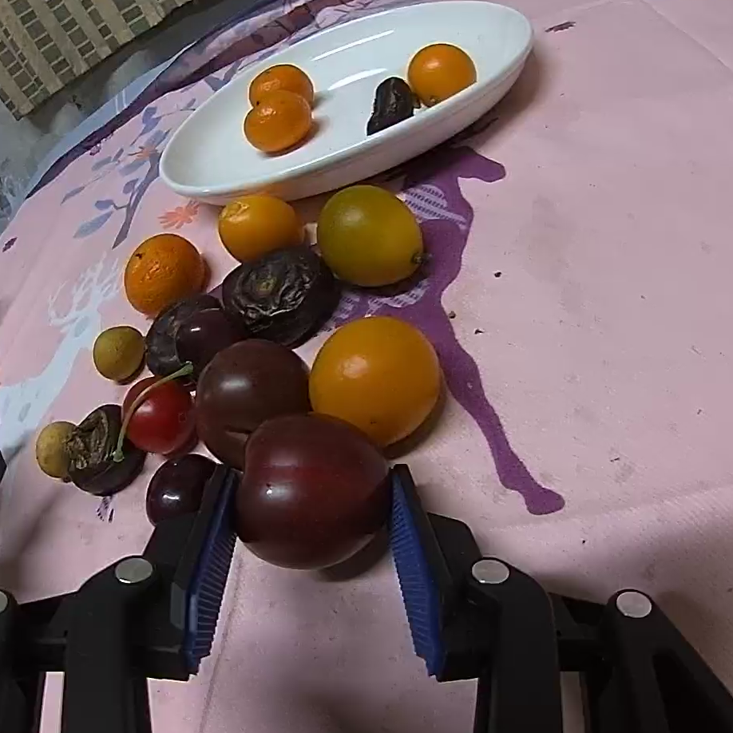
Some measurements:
1. If the white oval plate @ (471,23) had to go to where the dark red plum @ (311,490) is, what would the move be in the camera's left/right, up/down and forward/back directions? In cm, please. Use signs: + is left and up and forward.
+11.4, -26.9, -17.8
2. For grasp planning: is the width of the dark red plum less than 2.4cm? Reply YES or NO.
NO.
